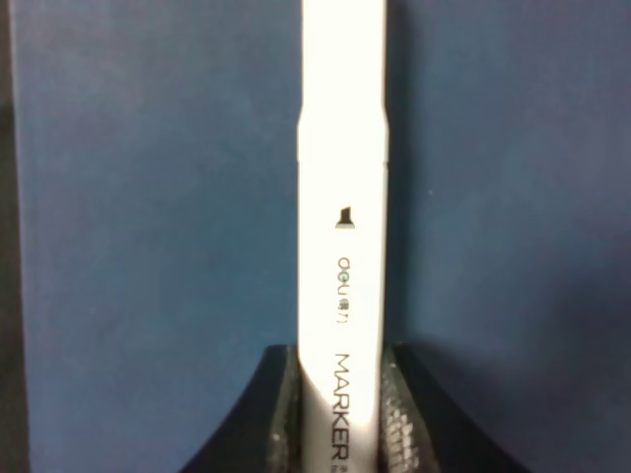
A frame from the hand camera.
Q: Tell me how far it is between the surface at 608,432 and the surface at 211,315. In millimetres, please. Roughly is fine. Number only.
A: 100
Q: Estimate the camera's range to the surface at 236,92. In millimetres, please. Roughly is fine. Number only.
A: 125
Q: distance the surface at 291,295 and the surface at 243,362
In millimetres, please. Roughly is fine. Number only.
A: 19
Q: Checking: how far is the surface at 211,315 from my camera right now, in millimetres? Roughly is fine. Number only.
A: 133
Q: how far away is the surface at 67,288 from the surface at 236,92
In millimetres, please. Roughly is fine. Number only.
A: 56
